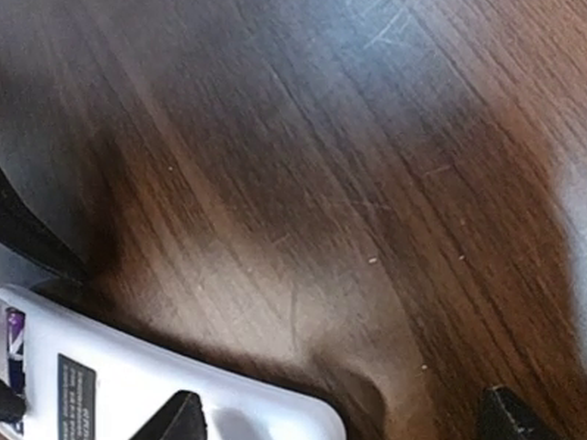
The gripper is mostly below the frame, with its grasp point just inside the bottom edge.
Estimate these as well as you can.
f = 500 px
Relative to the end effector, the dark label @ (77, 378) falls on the left.
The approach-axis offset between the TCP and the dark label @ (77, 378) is two centimetres.
